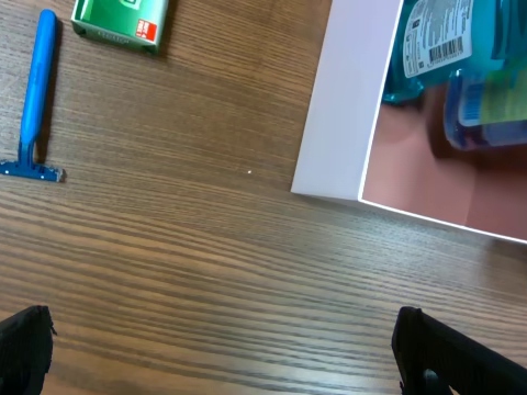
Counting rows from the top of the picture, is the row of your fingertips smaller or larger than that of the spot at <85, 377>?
smaller
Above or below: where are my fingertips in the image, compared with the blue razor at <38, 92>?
below
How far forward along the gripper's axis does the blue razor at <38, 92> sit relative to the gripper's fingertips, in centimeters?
around 17.1 centimeters
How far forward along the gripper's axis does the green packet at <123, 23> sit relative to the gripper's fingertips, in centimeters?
around 18.8 centimeters
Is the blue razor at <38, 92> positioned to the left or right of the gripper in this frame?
left
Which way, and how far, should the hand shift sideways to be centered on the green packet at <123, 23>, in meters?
0.066 meters to the left
